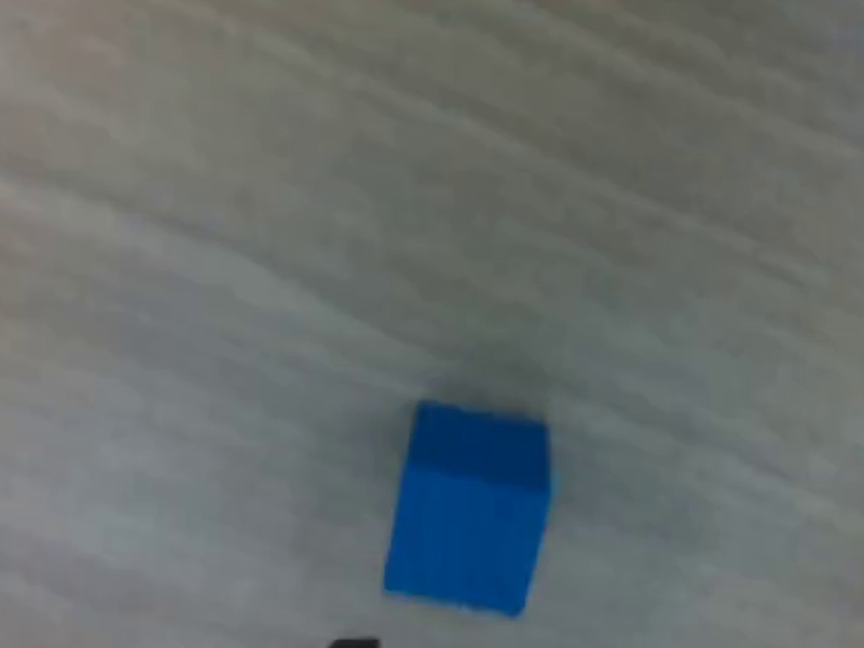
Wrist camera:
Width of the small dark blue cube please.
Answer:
2.5 cm
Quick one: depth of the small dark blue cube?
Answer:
16.7 cm
